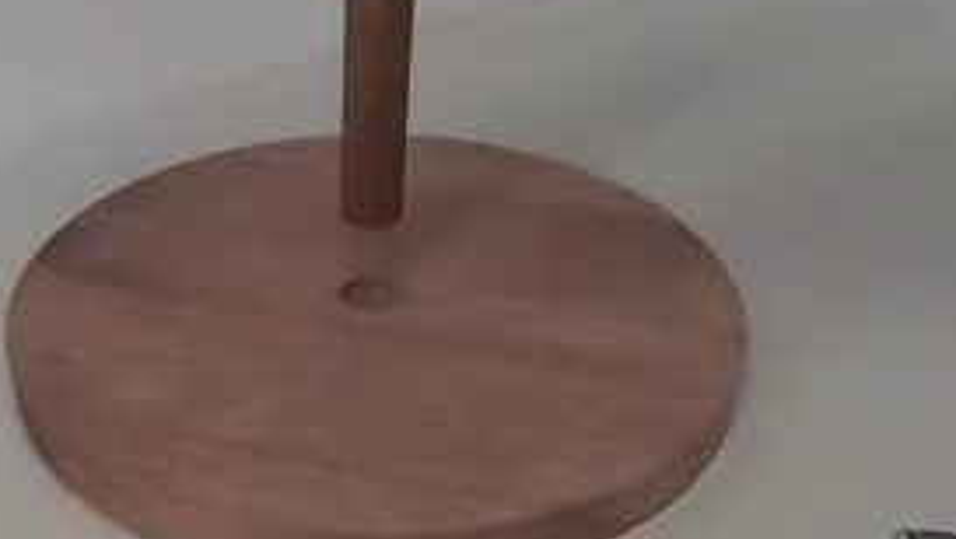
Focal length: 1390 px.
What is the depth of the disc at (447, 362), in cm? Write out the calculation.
Real size ≈ 12.7 cm
Edge pixels: (12, 362), (740, 362)
Size in the image = 740 - 12 = 728 px
Distance = focal length * real size / size in the image = 1390 * 12.7 / 728 = 24.2 cm
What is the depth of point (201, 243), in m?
0.27
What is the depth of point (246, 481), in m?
0.21
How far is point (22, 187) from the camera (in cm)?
31.3
